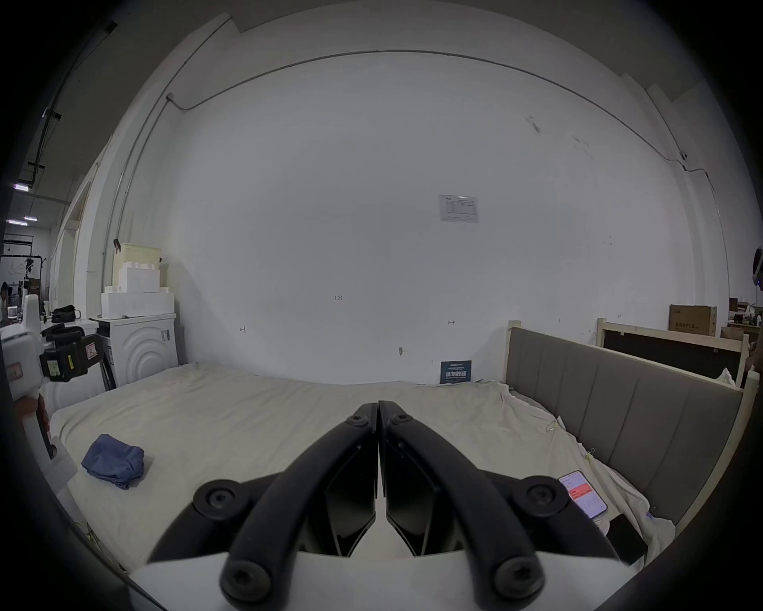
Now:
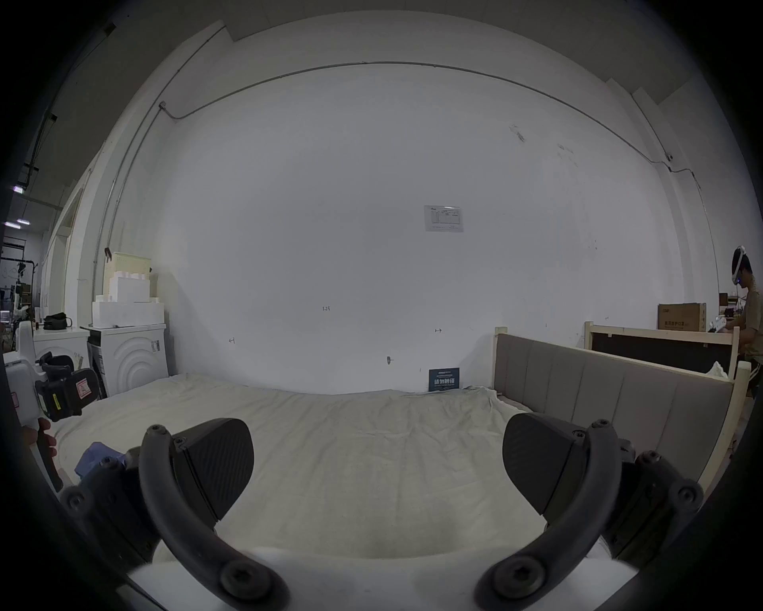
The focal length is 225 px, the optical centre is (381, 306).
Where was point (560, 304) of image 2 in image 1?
[570, 301]
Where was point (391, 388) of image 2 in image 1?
[402, 379]
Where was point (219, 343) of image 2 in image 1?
[226, 331]
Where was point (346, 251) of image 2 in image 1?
[360, 238]
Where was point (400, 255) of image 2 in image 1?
[415, 245]
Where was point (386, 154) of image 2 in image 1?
[403, 140]
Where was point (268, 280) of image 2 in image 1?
[278, 266]
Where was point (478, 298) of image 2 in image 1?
[492, 291]
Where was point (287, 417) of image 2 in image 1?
[299, 408]
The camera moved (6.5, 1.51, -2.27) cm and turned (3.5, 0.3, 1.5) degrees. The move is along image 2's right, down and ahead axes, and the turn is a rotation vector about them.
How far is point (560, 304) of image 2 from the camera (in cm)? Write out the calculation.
In image 1: (570, 301)
Lens distortion: too large to triangulate
Depth by eye ~ 118.6 cm
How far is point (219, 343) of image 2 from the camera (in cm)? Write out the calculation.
In image 1: (226, 331)
Lens distortion: too large to triangulate
Depth by eye ~ 120.5 cm
